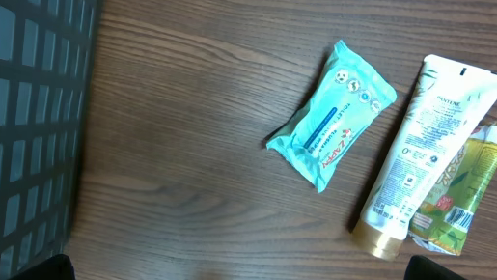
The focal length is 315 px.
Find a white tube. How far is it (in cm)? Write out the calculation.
Pixel: (421, 143)
Opposite edges: (357, 235), (470, 65)
Apparent size = sqrt((470 - 357)**2 + (235 - 65)**2) = 204 px
Real size ~ 20.5 cm
Distance = focal length * real size / apparent size = 315 * 20.5 / 204 = 31.7 cm
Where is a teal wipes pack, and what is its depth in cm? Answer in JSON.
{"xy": [331, 114], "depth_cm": 30.5}
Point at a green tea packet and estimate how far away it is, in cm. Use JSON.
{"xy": [460, 184], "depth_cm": 30.1}
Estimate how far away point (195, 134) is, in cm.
34.0
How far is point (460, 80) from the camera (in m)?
0.310
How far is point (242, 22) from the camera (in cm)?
32.3
